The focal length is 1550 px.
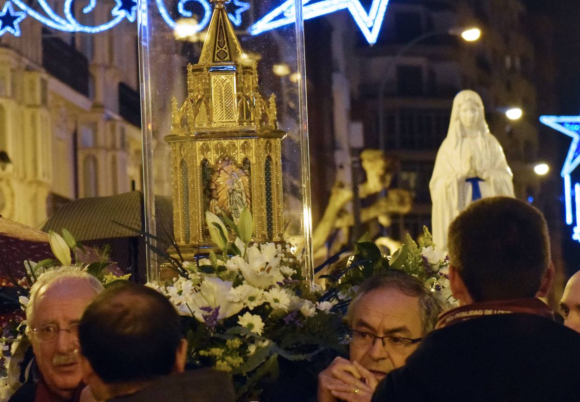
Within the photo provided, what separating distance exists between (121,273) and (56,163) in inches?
1187

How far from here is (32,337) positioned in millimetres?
4607

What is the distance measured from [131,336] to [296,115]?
4397 millimetres

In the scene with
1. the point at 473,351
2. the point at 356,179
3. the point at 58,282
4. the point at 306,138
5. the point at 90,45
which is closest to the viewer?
the point at 473,351

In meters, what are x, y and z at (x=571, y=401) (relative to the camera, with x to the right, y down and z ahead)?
(0.63, 0.45, 3.50)

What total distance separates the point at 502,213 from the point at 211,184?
425 cm

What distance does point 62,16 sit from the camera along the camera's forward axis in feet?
109

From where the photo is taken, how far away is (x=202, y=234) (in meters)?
7.78

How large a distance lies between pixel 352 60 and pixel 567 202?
4374cm

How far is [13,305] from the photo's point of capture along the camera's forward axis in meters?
6.90

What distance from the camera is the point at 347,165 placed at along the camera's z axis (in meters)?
68.1

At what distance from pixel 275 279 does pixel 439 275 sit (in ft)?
2.24

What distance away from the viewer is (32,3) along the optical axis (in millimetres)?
33944

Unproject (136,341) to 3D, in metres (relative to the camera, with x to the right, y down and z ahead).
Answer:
(-0.34, 0.31, 3.46)

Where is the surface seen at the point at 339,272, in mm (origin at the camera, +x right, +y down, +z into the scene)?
(179, 260, 5610)

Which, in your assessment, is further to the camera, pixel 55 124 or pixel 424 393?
pixel 55 124

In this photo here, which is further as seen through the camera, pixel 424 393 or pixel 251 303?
pixel 251 303

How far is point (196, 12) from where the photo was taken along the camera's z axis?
8091 millimetres

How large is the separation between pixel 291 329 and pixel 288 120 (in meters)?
2.82

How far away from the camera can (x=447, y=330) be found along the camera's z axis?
3610mm

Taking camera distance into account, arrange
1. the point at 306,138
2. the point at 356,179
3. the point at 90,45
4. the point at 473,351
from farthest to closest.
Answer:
the point at 90,45 → the point at 356,179 → the point at 306,138 → the point at 473,351

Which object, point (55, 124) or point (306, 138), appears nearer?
point (306, 138)

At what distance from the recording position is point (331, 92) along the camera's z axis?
69.6m
